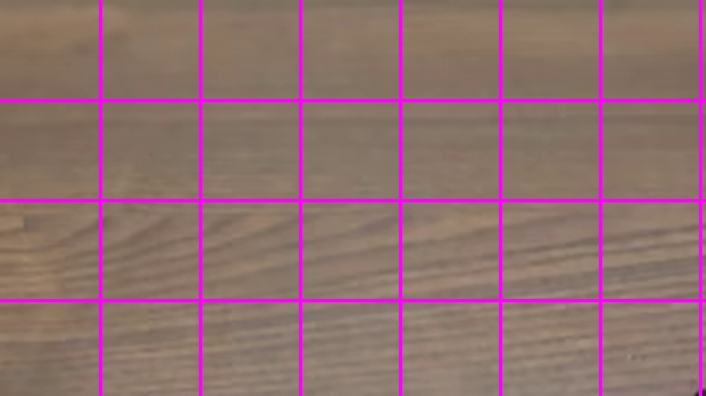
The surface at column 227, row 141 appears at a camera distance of 455 millimetres.
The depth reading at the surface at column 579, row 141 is 486 millimetres.
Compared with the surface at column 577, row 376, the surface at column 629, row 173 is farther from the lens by 119 millimetres.
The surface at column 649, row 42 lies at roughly 598 millimetres from the camera.
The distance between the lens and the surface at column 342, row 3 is 617 millimetres.
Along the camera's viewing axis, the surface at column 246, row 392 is 318 millimetres out.
